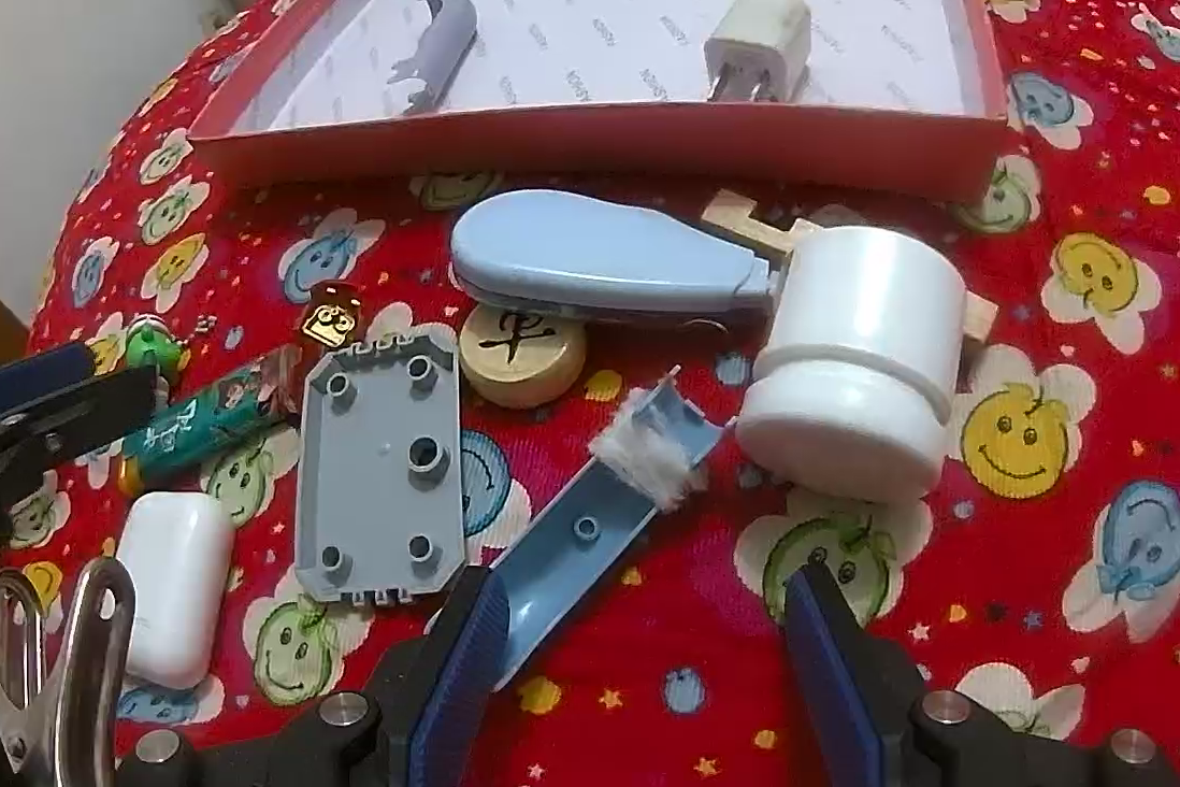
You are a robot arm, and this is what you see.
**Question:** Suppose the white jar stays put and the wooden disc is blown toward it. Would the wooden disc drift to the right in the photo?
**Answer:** yes

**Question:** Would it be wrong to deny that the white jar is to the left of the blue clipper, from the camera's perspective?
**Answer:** no

